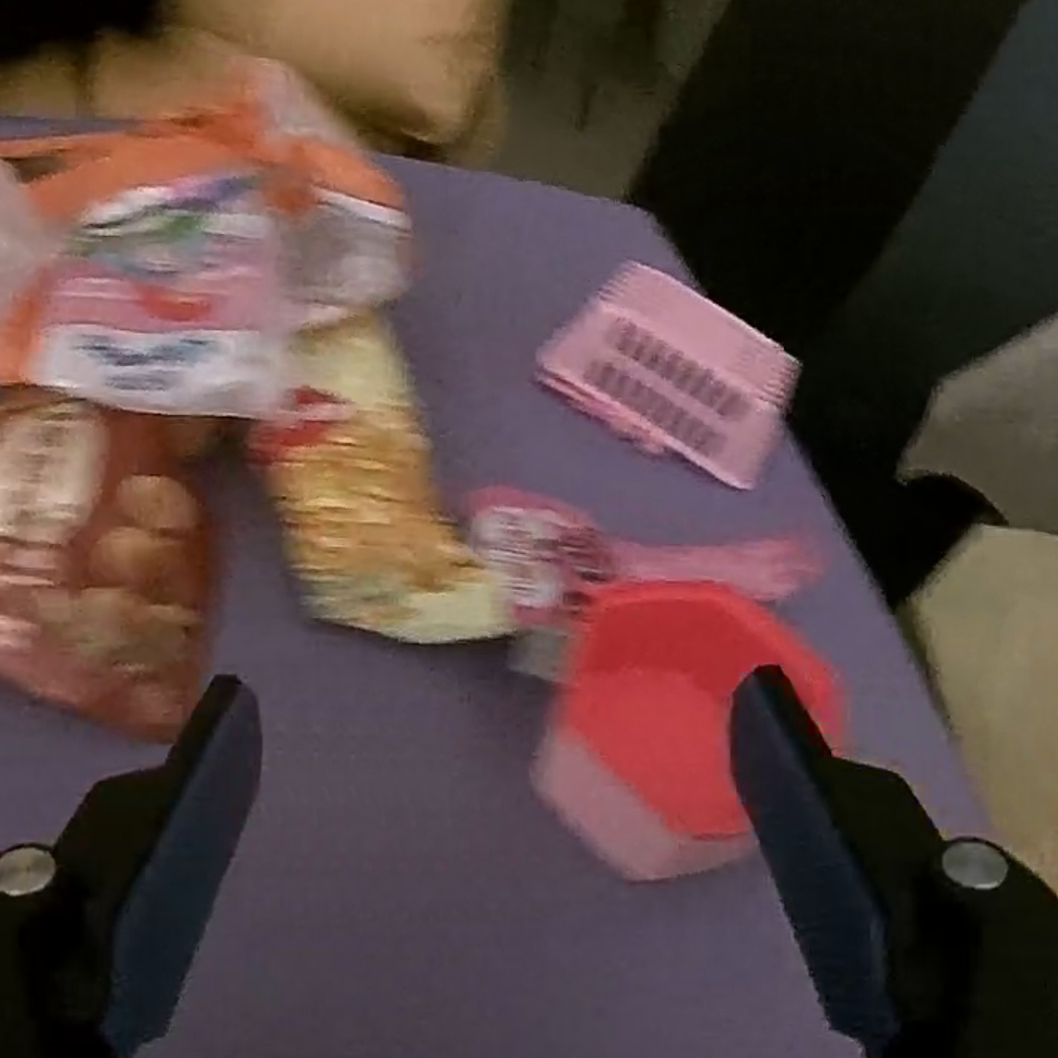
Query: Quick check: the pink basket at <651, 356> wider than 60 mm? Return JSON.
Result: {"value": true}
